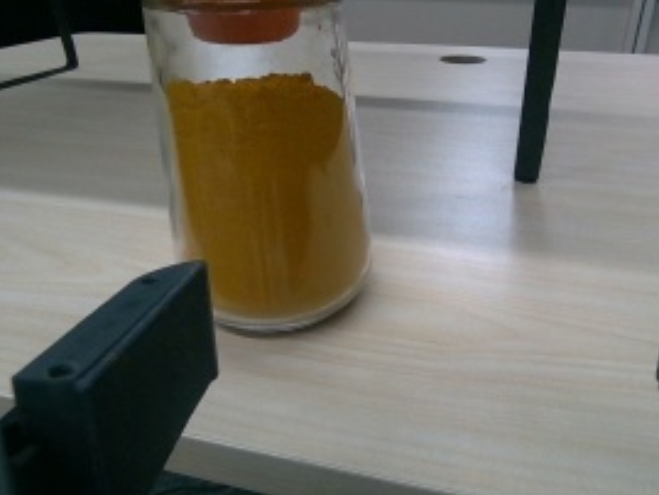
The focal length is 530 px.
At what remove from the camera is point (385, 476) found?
0.364ft

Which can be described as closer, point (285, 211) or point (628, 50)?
point (285, 211)

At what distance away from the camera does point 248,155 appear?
5.03 inches

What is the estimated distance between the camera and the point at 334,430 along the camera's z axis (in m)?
0.123

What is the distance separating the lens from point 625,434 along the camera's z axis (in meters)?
0.115

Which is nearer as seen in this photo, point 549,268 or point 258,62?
point 258,62

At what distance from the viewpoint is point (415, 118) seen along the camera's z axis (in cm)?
34.9

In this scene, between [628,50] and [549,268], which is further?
[628,50]

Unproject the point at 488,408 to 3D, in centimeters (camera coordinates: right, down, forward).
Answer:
(3.9, 3.9, 12.6)

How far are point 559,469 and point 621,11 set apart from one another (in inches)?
68.89

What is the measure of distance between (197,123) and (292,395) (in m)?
0.069

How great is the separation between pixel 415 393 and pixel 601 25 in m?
1.737

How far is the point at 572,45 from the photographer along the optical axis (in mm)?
1565

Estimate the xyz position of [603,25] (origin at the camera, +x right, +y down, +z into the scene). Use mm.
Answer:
(819, -663, 1508)

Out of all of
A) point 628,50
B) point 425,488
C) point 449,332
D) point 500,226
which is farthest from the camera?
point 628,50

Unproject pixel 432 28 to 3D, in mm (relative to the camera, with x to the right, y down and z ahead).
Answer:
(338, -716, 1712)

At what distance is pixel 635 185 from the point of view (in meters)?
0.243

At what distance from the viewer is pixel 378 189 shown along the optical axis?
248mm

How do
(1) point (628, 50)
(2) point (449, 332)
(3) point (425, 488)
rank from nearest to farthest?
(3) point (425, 488) < (2) point (449, 332) < (1) point (628, 50)

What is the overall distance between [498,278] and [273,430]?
0.094 meters

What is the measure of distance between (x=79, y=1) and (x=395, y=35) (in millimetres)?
932

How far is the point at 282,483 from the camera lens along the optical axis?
0.120m

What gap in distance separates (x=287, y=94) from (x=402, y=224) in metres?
0.102
